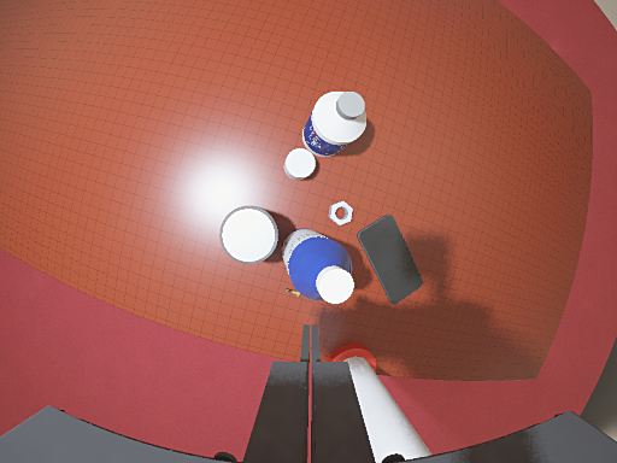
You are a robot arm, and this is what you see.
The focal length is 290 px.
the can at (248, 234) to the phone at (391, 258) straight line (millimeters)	255
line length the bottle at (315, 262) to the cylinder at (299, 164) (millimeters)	175
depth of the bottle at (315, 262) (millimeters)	268
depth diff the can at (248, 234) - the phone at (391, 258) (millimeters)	-150
